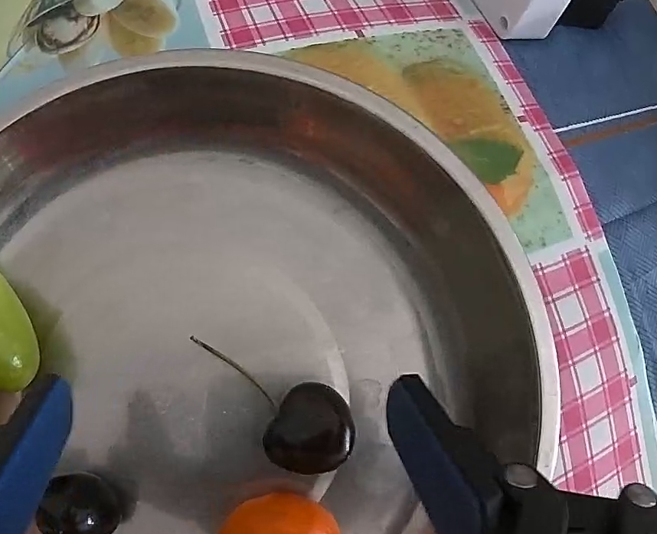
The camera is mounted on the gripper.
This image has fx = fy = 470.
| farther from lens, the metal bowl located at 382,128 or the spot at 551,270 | The spot at 551,270. |
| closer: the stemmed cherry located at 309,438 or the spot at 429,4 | The stemmed cherry located at 309,438. |
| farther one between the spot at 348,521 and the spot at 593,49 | The spot at 593,49. |
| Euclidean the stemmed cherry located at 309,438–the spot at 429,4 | 21.1 cm. |
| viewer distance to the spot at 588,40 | 22.6 cm. |
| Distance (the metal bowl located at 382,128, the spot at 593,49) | 17.9 cm. |
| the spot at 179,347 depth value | 15.2 cm. |
